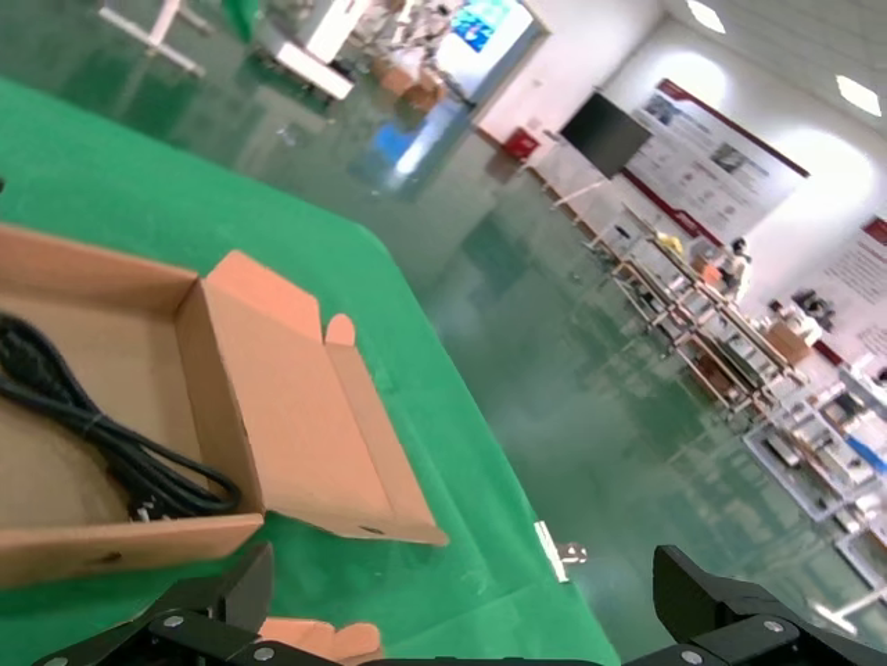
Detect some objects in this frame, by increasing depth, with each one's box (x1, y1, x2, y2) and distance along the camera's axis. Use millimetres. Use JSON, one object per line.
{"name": "black power cable", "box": [0, 312, 241, 520], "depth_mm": 367}
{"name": "open cardboard box", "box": [0, 225, 448, 586], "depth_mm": 439}
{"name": "brown cardboard box", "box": [764, 322, 812, 366], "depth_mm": 4175}
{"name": "white wall poster", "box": [793, 219, 887, 364], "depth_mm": 4444}
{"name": "brown cardboard box", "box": [697, 355, 733, 397], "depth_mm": 4616}
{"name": "white wall poster", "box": [625, 80, 809, 244], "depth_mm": 5504}
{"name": "brown cardboard box", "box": [371, 57, 417, 97], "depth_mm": 5749}
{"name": "brown cardboard box", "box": [403, 68, 446, 112], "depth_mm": 5990}
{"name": "black television screen", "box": [561, 93, 650, 178], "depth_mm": 6287}
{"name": "red box", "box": [503, 128, 539, 161], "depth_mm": 6868}

